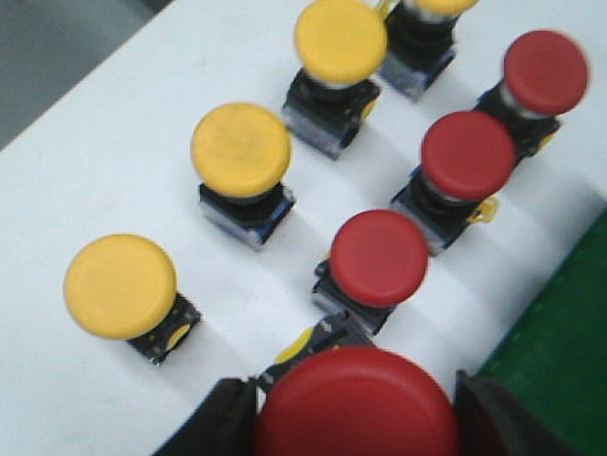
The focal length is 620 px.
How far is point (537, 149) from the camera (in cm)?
29.6
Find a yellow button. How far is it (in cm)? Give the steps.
Pixel: (121, 279)
Edge pixels: (64, 287), (176, 287)
Size in the image = 176 − 64 = 112 px
Physical size ≈ 3.8 cm
Depth = focal length × physical size / size in the image = 620 × 3.8 / 112 = 21.0 cm
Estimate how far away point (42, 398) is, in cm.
27.9
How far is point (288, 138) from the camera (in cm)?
24.4
